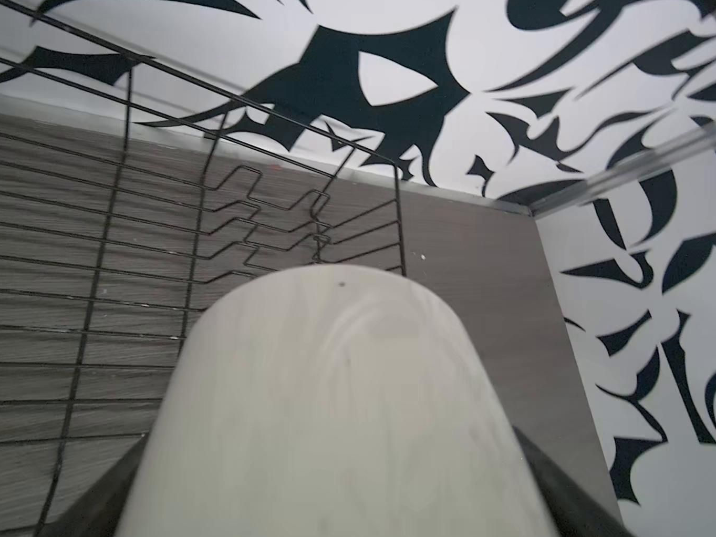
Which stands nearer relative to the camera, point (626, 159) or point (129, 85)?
point (129, 85)

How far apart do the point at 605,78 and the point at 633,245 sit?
0.417m

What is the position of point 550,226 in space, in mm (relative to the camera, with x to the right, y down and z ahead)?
(469, -101, 909)

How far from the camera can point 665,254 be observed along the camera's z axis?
0.742 meters

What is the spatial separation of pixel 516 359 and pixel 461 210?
10.76 inches

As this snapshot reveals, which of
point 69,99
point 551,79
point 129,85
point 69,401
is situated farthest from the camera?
point 551,79

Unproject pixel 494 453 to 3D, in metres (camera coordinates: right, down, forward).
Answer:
(0.023, 0.030, 0.066)

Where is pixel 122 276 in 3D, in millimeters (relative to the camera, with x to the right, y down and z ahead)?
(-229, 7, 322)

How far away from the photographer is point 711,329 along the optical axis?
691mm

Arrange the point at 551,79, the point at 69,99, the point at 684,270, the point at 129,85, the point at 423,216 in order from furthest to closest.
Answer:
the point at 684,270 → the point at 423,216 → the point at 551,79 → the point at 69,99 → the point at 129,85

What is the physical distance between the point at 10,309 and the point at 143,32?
0.252m

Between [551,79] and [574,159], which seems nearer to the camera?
[551,79]

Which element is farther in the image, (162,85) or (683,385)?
(683,385)

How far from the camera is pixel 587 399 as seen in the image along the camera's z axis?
769 millimetres

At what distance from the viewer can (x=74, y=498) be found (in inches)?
10.23

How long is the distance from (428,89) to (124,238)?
0.391 meters

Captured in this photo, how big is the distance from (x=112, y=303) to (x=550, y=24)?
0.525m

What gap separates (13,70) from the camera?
293 millimetres

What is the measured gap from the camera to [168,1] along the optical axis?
0.902ft

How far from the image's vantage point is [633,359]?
30.72 inches

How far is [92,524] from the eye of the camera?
0.062 meters

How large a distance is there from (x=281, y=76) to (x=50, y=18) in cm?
20.5

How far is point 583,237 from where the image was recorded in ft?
2.804
